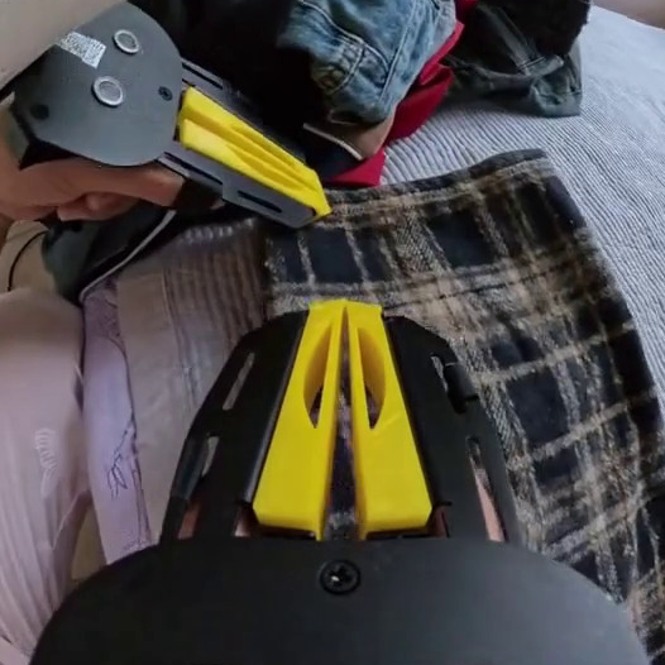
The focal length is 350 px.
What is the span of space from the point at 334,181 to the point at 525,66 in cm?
26.6

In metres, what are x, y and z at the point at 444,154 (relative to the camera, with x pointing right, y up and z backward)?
(0.099, 0.156, -0.278)

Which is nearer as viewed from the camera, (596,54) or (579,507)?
(579,507)

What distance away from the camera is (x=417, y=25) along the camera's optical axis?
0.564 ft

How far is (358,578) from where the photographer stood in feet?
0.156

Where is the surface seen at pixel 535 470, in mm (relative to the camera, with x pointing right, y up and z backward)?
(113, -80, -173)

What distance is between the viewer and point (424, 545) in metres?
0.051

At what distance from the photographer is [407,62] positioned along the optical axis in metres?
0.181

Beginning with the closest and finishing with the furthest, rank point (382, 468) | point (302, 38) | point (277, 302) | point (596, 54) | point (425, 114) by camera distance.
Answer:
1. point (382, 468)
2. point (302, 38)
3. point (277, 302)
4. point (425, 114)
5. point (596, 54)

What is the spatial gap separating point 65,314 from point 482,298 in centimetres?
30.0

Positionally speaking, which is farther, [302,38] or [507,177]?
[507,177]

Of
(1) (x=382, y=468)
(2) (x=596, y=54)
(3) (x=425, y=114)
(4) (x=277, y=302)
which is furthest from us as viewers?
(2) (x=596, y=54)

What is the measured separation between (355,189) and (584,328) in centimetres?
18.8

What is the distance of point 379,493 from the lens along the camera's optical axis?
6.5 cm

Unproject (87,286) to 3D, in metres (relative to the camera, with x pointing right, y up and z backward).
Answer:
(-0.189, 0.032, -0.234)

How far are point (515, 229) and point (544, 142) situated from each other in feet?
0.618

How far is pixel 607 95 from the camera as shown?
1.181ft

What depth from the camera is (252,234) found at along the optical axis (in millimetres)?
243

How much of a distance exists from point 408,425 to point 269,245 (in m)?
0.161

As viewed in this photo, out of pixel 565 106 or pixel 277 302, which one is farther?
pixel 565 106

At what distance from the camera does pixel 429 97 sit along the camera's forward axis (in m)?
0.253

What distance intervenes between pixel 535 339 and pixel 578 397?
46 mm

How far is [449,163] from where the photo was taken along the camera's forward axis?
0.274 m
